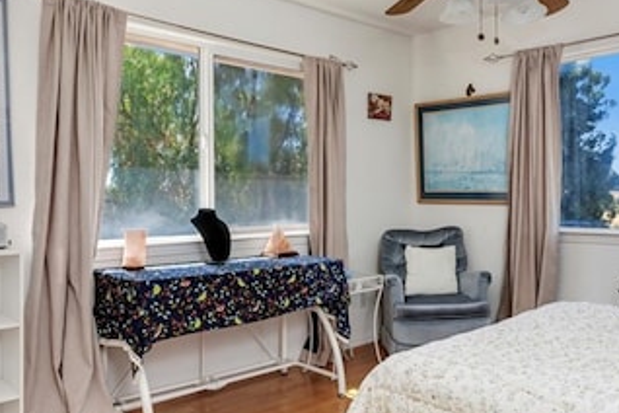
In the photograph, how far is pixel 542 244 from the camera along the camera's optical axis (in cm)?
371

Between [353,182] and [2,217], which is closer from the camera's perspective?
[2,217]

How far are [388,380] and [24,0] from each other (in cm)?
248

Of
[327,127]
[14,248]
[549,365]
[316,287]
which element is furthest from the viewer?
[327,127]

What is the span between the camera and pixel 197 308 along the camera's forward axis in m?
2.90

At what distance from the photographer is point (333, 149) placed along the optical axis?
13.2 feet

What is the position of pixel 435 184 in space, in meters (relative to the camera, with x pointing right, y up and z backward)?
(1.04, 0.18, -4.59)

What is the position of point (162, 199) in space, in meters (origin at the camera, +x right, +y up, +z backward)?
(-0.84, 0.04, -3.44)

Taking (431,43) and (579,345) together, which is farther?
(431,43)

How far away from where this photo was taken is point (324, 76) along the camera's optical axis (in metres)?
4.01

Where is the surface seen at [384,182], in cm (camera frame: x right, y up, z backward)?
(62, 20, -457)

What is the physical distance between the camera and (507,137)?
13.4ft

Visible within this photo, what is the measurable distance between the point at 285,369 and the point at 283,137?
157cm

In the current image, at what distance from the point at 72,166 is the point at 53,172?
0.33 ft

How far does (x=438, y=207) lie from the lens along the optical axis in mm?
4590

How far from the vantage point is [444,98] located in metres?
4.52

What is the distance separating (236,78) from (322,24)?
2.74 feet

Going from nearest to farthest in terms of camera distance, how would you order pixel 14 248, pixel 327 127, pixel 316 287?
pixel 14 248, pixel 316 287, pixel 327 127

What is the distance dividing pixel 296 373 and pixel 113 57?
2.27 meters

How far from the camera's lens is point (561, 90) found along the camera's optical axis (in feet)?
12.6

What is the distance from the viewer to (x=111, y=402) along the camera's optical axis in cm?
305

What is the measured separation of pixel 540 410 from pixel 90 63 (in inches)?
104
